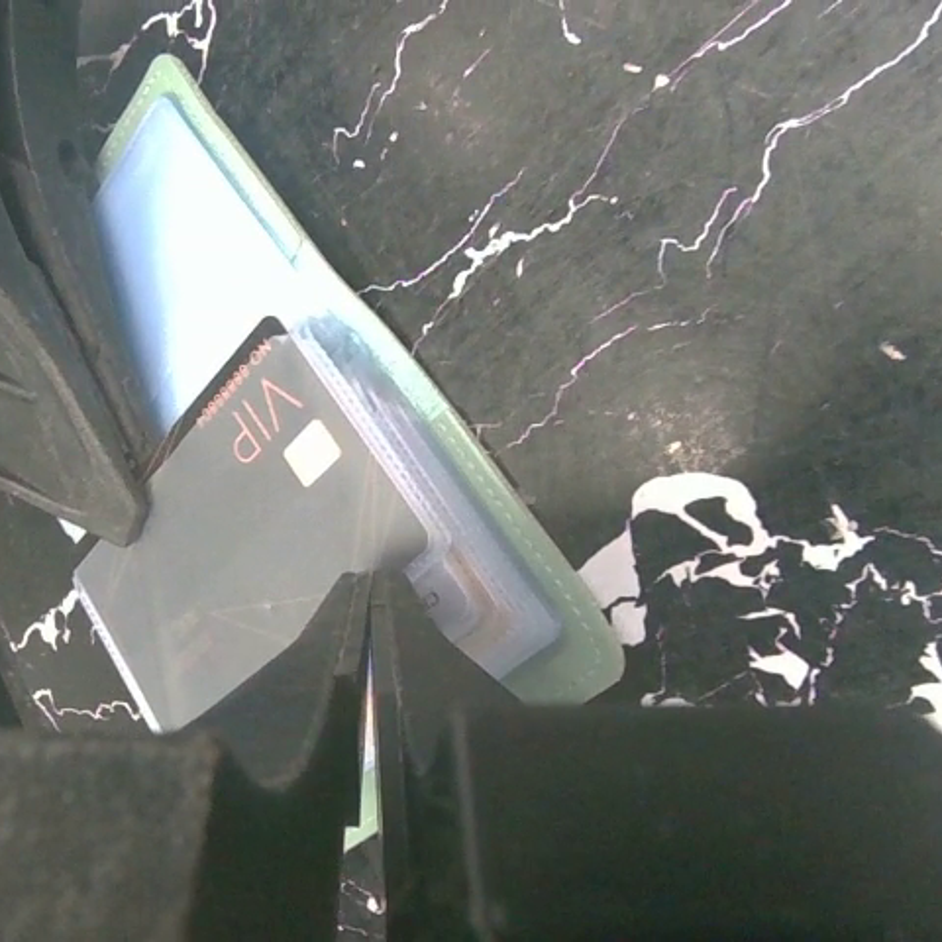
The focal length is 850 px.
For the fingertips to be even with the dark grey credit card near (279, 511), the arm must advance 2.0 centimetres.
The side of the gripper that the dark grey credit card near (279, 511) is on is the left.
